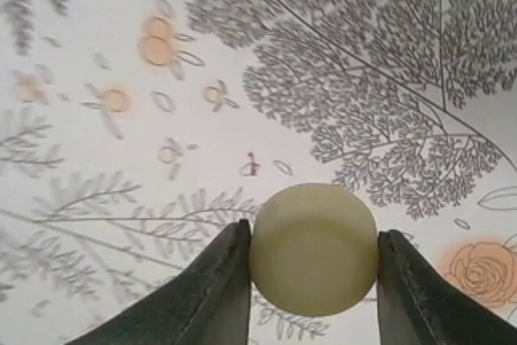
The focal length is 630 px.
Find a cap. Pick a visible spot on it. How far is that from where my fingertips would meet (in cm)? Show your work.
Where the fingertips would meet: at (315, 239), depth ≈ 14.9 cm
Cap: at (313, 244), depth ≈ 13.6 cm
Forward = object depth - fingertip depth = 13.6 - 14.9 = -1.3 cm
Right of the fingertips ≈ 0.0 cm
Down from the fingertips ≈ 0.0 cm
Distance = √(forward² + right² + down²) = √((-1.3)² + 0.0² + 0.0²) = 1.3 cm
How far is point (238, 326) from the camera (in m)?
0.12
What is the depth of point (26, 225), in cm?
24.3
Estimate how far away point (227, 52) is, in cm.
21.6
